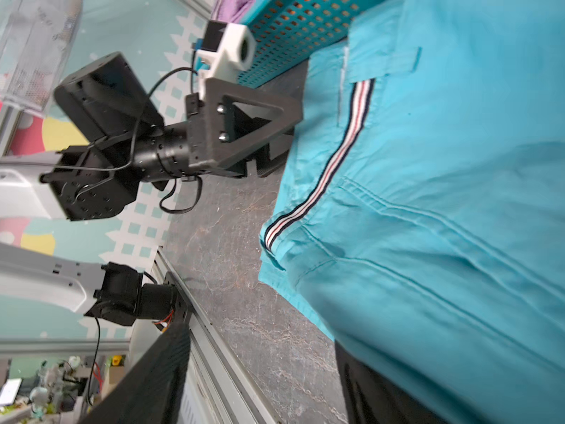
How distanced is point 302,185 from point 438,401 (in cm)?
15.6

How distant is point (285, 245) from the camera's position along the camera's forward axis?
19.9cm

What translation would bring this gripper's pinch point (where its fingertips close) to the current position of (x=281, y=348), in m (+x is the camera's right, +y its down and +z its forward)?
(0.005, 0.074, 0.137)

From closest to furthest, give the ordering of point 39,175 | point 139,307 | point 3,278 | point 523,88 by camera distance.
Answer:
point 523,88
point 39,175
point 3,278
point 139,307

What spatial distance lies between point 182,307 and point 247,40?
403 millimetres

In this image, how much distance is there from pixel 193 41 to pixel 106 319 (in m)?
0.80

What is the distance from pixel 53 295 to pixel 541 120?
528 mm

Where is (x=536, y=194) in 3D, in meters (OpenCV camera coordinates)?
(0.096, -0.006, 0.099)

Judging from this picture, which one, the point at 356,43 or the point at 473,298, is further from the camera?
the point at 356,43

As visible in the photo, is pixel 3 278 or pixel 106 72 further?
pixel 3 278

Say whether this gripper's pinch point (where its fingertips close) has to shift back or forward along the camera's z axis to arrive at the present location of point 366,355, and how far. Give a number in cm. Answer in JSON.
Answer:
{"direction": "back", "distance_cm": 2.1}

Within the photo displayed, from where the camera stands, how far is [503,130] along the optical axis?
0.373 ft

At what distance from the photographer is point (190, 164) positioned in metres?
0.20

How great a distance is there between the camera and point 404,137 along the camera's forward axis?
0.15 metres

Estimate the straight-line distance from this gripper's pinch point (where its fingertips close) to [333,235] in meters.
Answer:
0.09

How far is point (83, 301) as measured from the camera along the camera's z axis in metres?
0.35

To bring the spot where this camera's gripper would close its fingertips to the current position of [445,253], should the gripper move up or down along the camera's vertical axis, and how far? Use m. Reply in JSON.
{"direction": "up", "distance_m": 0.032}

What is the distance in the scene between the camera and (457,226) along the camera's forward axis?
0.353ft

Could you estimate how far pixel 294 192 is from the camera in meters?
0.23

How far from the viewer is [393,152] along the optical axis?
152mm

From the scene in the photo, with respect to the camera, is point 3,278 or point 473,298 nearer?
point 473,298

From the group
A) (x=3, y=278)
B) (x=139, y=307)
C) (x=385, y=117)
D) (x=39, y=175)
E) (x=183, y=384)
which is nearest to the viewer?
(x=183, y=384)

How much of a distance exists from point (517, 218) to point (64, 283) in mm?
496

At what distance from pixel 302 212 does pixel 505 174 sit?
0.411ft

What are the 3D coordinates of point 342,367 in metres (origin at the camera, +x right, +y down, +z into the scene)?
(0.022, 0.054, 0.092)

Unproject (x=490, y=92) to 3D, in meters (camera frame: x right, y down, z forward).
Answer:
(0.097, -0.053, 0.120)

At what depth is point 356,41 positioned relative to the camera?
0.19 m
